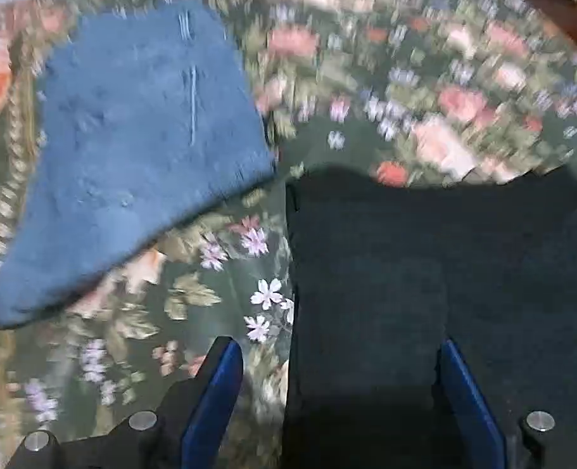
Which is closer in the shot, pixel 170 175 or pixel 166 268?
pixel 166 268

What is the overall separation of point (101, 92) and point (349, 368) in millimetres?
339

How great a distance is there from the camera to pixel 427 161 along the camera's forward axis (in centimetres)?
23.2

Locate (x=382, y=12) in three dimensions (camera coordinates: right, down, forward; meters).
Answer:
(0.095, -0.245, 0.370)

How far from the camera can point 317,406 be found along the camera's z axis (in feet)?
0.40

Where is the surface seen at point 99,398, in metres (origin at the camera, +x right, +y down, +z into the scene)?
(-0.103, 0.084, 0.177)

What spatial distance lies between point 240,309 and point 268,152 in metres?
0.09

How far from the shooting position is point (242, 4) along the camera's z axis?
395mm

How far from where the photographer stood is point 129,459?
0.06 meters

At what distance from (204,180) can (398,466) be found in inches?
7.15

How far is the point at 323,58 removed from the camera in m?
0.29

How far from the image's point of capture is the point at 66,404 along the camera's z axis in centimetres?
18.7

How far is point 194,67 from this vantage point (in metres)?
0.31

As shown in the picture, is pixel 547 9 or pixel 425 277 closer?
pixel 425 277

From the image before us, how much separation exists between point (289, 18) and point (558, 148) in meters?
0.28

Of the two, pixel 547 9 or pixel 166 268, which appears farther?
pixel 547 9

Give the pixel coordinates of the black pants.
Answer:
(467, 281)

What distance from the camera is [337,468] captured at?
10.9 cm
